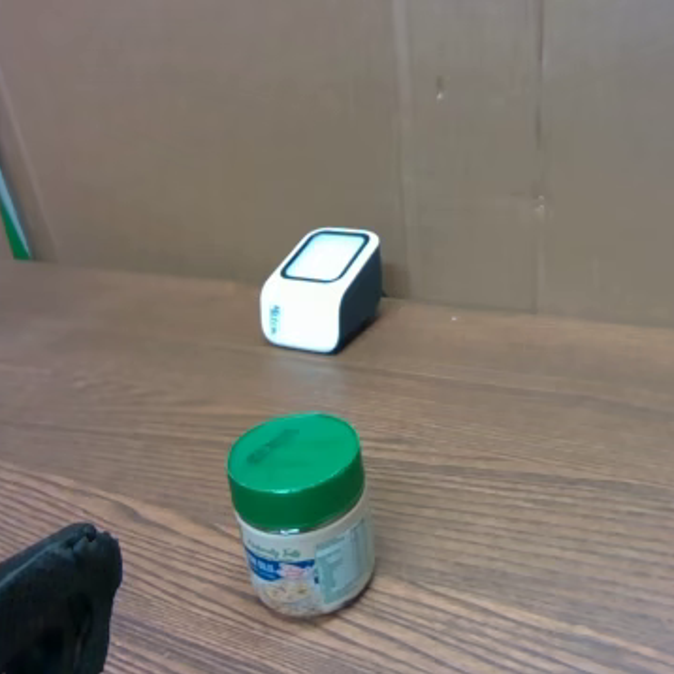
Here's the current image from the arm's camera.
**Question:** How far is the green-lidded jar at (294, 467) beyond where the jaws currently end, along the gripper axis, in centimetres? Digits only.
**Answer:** 16.5

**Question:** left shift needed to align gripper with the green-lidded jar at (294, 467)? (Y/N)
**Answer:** Y

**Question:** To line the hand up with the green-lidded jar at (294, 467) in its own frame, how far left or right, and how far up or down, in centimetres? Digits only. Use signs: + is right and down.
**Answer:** -6.5, 10.5

